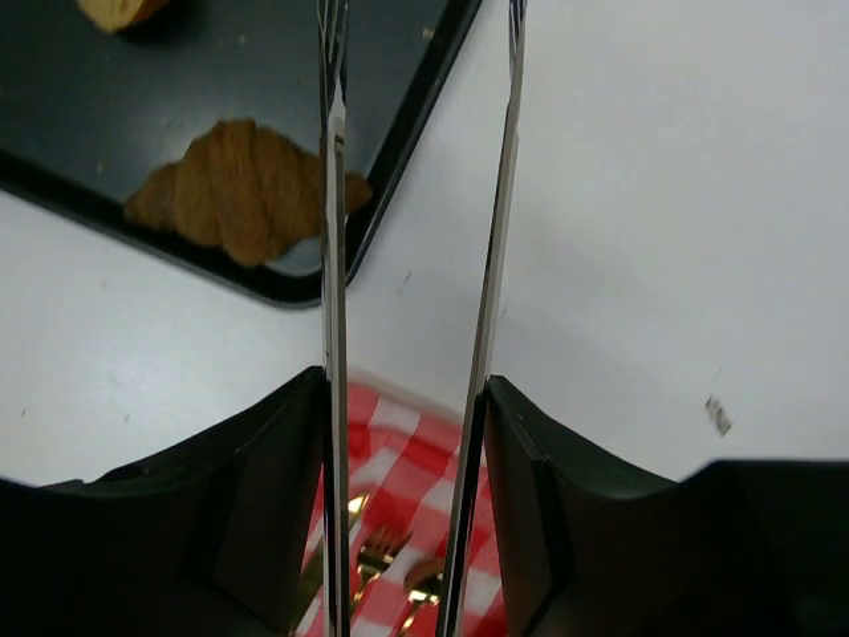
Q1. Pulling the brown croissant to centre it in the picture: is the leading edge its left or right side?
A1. right

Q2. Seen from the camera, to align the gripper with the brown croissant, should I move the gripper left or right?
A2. left

